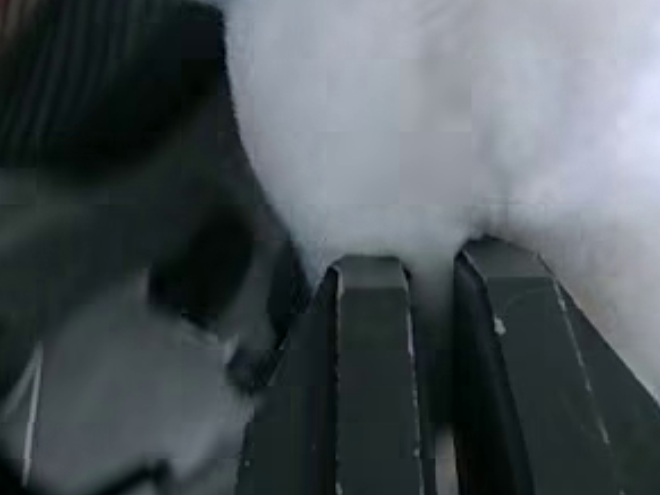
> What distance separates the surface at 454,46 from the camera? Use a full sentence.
The z-distance from the camera to the surface at 454,46 is 9.2 cm.
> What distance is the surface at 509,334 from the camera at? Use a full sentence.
The z-distance from the camera to the surface at 509,334 is 7.5 cm.
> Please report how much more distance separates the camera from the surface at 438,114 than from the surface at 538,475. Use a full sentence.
How much farther the surface at 438,114 is than the surface at 538,475 from the camera: 2.9 cm.
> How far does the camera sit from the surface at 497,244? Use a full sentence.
From the lens, the surface at 497,244 is about 8.8 cm away.
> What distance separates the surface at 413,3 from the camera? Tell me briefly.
The surface at 413,3 is at a depth of 9.3 cm.
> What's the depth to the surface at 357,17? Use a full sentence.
The surface at 357,17 has a depth from the camera of 9.6 cm.
